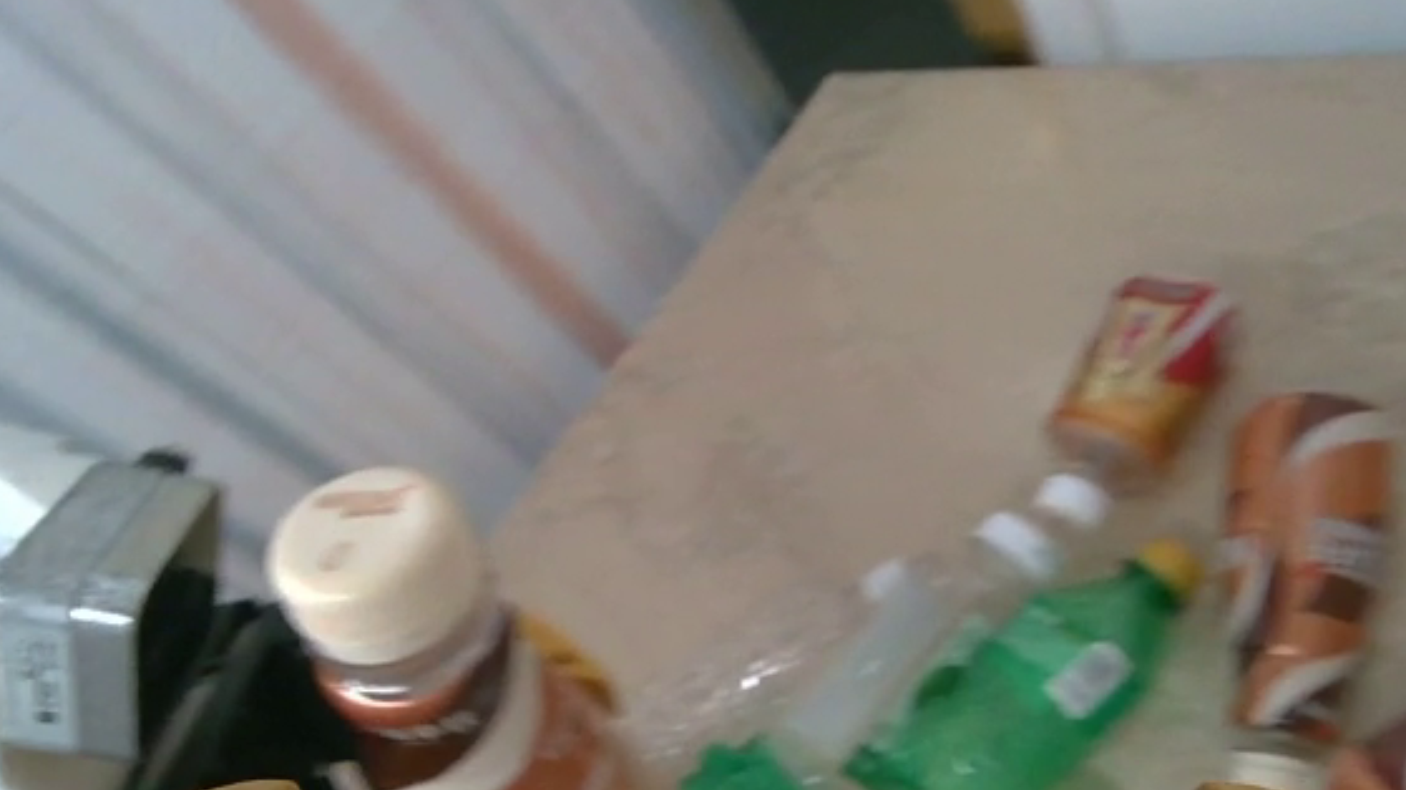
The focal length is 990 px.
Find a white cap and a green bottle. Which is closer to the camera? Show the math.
White cap: at (376, 559), depth ≈ 16.1 cm
Green bottle: at (1002, 723), depth ≈ 40.0 cm
Compare the depths: 16.1 < 40.0
Closer: white cap
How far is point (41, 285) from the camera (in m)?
0.598
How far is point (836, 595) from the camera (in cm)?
55.4
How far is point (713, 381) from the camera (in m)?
0.718
